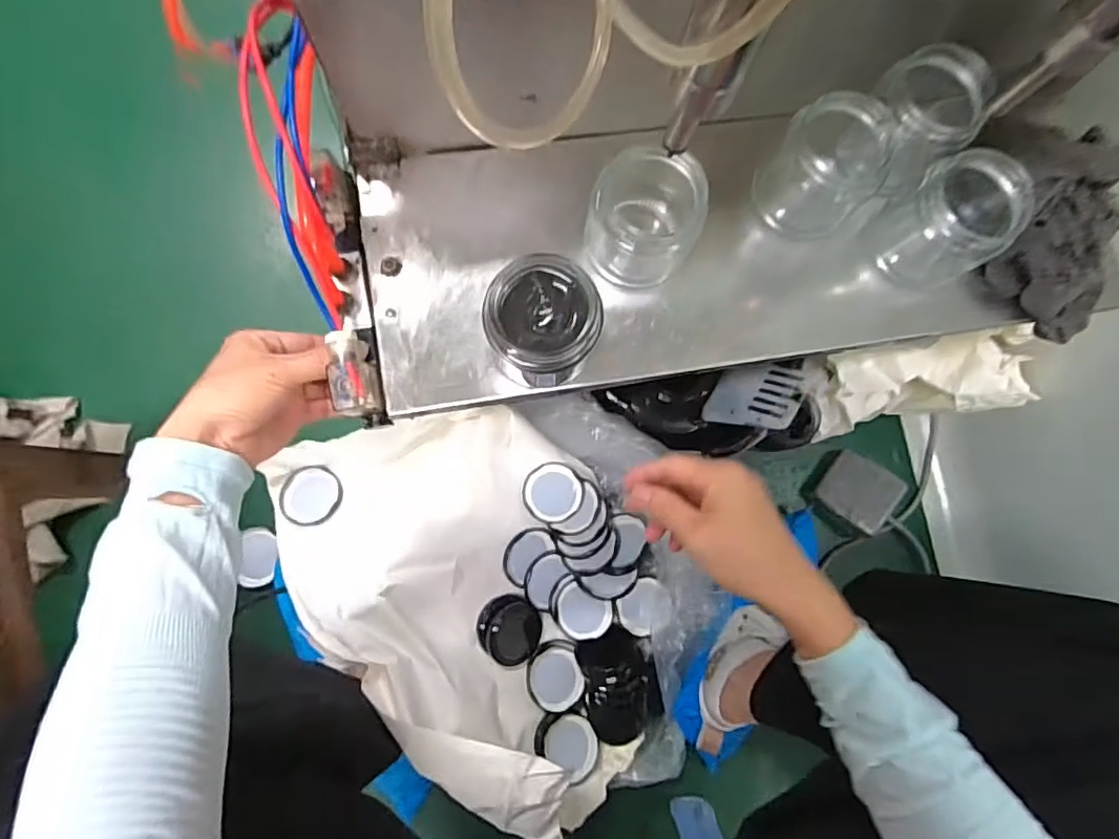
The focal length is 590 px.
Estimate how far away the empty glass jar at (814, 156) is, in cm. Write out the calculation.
Edges: (872, 95), (780, 235)
Physical size ≈ 10.8 cm
Apparent size = sqrt((872 - 780)^2 + (235 - 95)^2) = 168 px
Distance = focal length * physical size / apparent size = 590 * 10.8 / 168 = 37.9 cm
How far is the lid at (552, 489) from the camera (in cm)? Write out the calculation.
Edges: (552, 462), (552, 524)
Physical size ≈ 6.8 cm
Apparent size = 524 - 462 = 62 px
Distance = focal length * physical size / apparent size = 590 * 6.8 / 62 = 64.7 cm
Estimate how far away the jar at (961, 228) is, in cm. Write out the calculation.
Edges: (889, 282), (1019, 163)
Physical size ≈ 11.5 cm
Apparent size = sqrt((1019 - 889)^2 + (282 - 163)^2) = 176 px
Distance = focal length * physical size / apparent size = 590 * 11.5 / 176 = 38.6 cm
